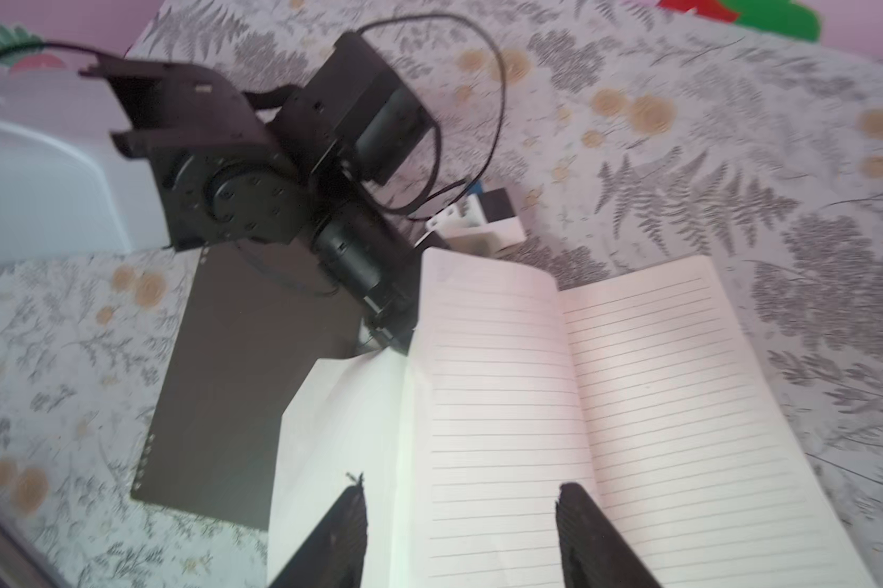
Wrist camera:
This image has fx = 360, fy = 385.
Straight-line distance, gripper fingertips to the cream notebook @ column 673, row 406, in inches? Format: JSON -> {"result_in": 9.7}
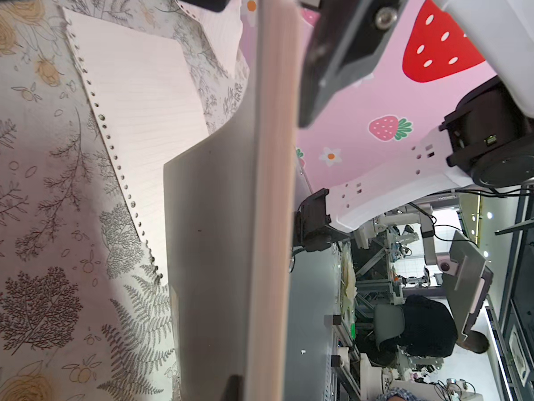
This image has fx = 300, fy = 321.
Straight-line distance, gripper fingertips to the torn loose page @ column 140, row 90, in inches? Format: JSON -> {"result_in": 12.5}
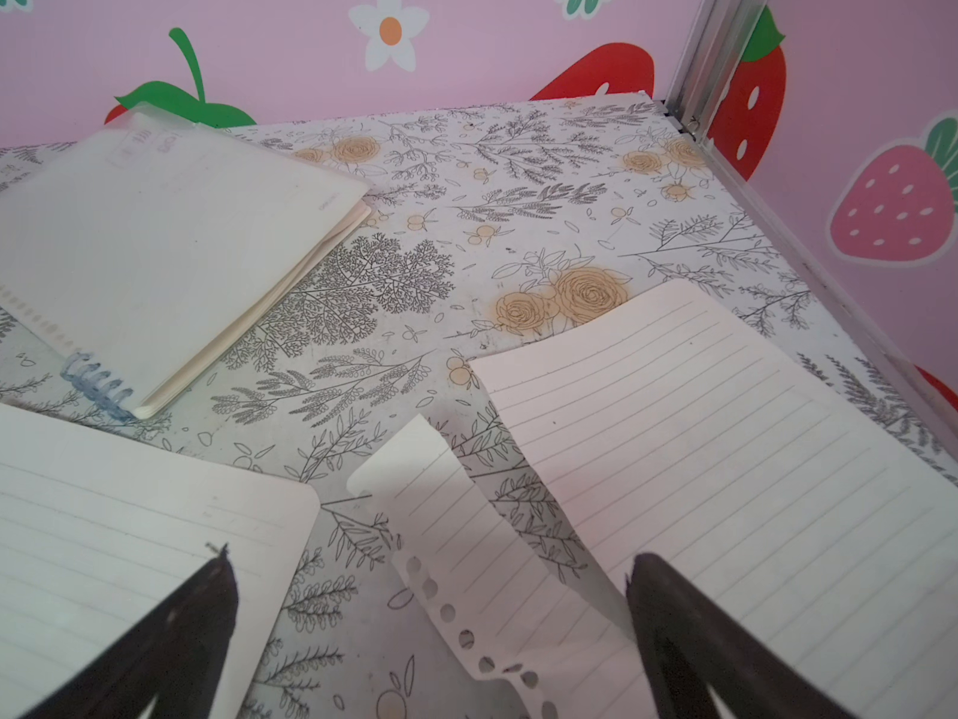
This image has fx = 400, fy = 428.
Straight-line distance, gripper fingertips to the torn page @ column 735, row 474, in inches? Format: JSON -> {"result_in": 6.0}
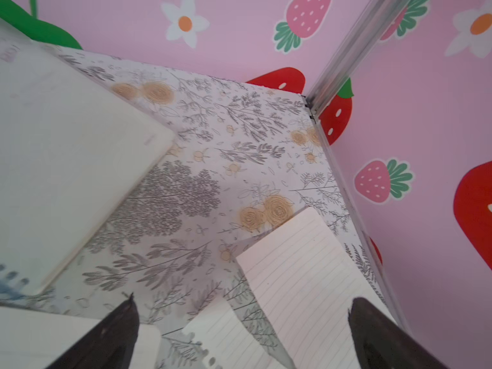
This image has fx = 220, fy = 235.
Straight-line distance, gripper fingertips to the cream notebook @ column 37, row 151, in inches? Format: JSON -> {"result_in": 9.1}
